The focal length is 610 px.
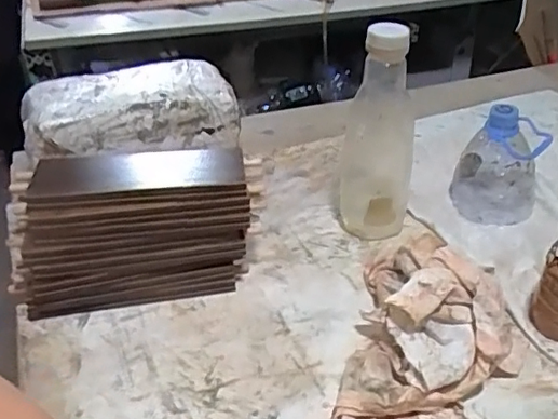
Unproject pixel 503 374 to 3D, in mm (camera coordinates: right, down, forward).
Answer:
(193, 142, 510)

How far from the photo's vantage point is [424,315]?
19.33 inches

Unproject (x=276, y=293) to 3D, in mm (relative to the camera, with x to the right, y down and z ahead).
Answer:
(-2, 84, 620)

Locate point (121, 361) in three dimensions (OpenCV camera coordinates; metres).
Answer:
(-0.136, 0.132, 0.549)

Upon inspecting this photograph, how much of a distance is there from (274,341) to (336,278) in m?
0.110

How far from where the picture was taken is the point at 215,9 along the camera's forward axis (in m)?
1.645

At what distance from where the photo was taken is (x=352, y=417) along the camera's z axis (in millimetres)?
472

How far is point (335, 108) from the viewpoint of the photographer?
930 mm

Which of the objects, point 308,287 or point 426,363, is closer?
point 426,363

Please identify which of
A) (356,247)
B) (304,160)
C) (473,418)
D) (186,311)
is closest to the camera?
(473,418)

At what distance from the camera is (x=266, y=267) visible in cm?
65.0

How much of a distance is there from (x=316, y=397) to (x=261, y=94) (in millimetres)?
1650

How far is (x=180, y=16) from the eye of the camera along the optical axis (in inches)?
60.96

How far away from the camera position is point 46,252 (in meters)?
0.568

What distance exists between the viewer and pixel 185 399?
1.684ft

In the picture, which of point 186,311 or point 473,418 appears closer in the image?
point 473,418

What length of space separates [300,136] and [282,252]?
295mm

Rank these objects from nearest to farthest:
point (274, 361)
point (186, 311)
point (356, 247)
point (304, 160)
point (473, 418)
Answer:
point (473, 418), point (274, 361), point (186, 311), point (356, 247), point (304, 160)

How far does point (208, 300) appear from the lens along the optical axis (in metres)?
0.614

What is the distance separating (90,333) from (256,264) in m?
0.174

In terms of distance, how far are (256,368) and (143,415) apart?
9.9 centimetres

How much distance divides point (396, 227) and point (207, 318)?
23.8 centimetres

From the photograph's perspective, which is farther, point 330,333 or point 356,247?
point 356,247
